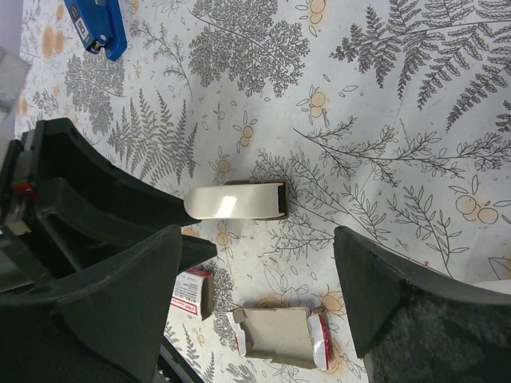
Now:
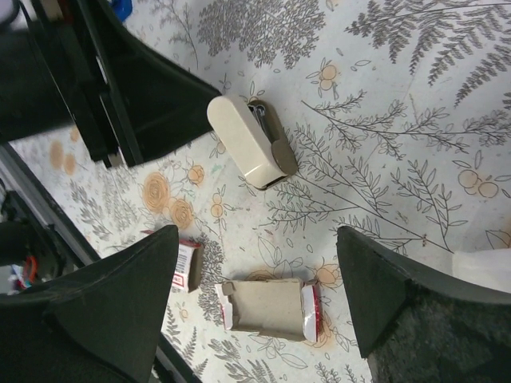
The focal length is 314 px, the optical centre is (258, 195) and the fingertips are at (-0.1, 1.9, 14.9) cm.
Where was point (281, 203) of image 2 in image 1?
[282, 231]
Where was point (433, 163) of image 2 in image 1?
[430, 190]
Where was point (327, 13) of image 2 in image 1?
[311, 40]
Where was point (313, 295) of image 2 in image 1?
[320, 323]
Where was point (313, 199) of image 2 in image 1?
[313, 227]
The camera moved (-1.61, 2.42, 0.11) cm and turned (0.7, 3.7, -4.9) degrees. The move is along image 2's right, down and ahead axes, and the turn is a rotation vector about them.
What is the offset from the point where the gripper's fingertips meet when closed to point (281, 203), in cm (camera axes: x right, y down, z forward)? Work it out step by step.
In image 1: (282, 231)
Lens distortion: small
Corrected for the turn = (282, 231) rotated by (-0.7, -3.7, 4.9) degrees = (258, 236)
Disparity in y = 236 − 203 = 33 px
Pixels from centre = 236 − 195 = 41 px
Depth = (focal length × move down − pixels from centre × move ahead) ÷ disparity = (314 × 2.42 − 41 × 0.11) ÷ 33 = (759.88 − 4.51) ÷ 33 = 755.37 ÷ 33 = 22.9 cm
Right of the camera = (x − centre x) × depth ÷ focal length = (281 − 258) × 22.9 ÷ 314 = 1.7 cm
Down from the camera = (y − centre y) × depth ÷ focal length = (203 − 195) × 22.9 ÷ 314 = 0.6 cm
From the fingertips = (right, down, depth) − fingertips = (1.7, 0.6, 22.9) − (-0.1, 1.9, 14.9) = (1.8, -1.3, 8.0) cm
Between the fingers? no
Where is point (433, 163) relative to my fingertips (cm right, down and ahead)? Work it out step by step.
In image 1: (430, 190)
Lens distortion: small
Corrected for the turn = (430, 190) rotated by (-0.7, -3.7, 4.9) degrees = (404, 207)
Disparity in y = 207 − 163 = 44 px
Pixels from centre = 207 − 195 = 12 px
Depth = (focal length × move down − pixels from centre × move ahead) ÷ disparity = (314 × 2.42 − 12 × 0.11) ÷ 44 = (759.88 − 1.32) ÷ 44 = 758.56 ÷ 44 = 17.2 cm
Right of the camera = (x − centre x) × depth ÷ focal length = (433 − 258) × 17.2 ÷ 314 = 9.6 cm
Down from the camera = (y − centre y) × depth ÷ focal length = (163 − 195) × 17.2 ÷ 314 = -1.8 cm
From the fingertips = (right, down, depth) − fingertips = (9.6, -1.8, 17.2) − (-0.1, 1.9, 14.9) = (9.7, -3.7, 2.3) cm
Between the fingers? no
